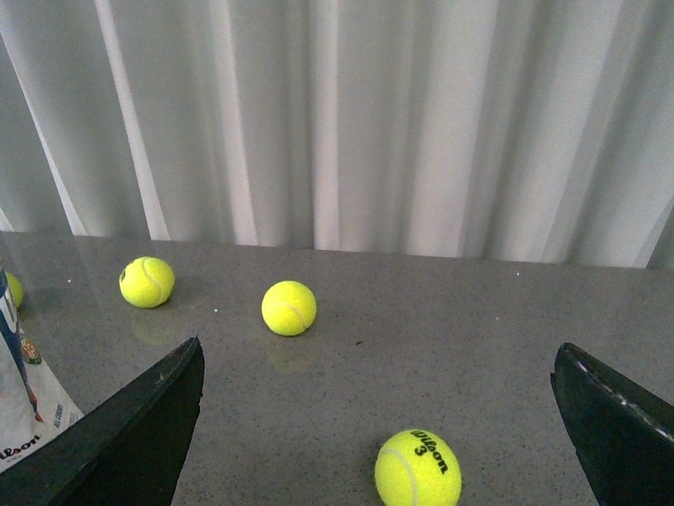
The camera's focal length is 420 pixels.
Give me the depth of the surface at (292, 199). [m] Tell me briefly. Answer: 0.702 m from the camera.
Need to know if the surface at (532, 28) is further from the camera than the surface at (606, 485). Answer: Yes
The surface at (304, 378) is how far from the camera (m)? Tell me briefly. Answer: 0.467 m from the camera.
